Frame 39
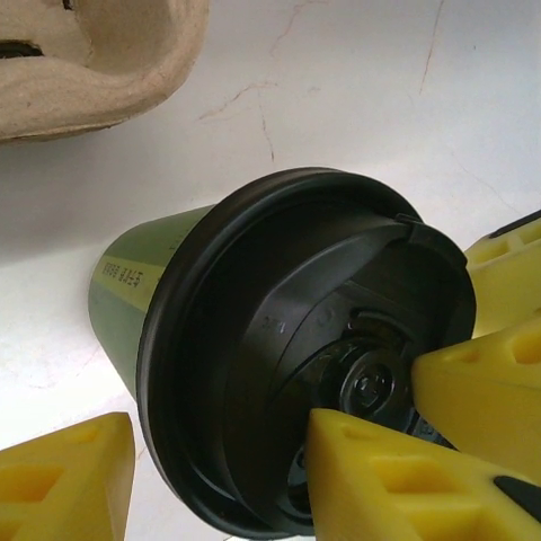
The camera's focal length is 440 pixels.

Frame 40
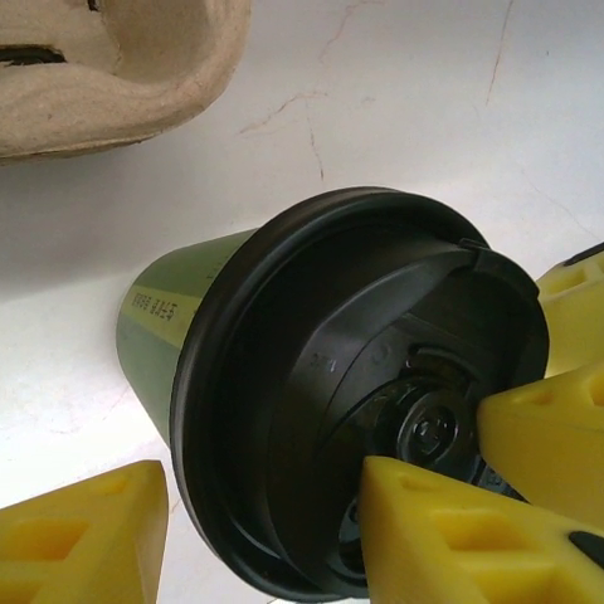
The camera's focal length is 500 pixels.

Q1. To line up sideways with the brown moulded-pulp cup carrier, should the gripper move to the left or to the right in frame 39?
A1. left

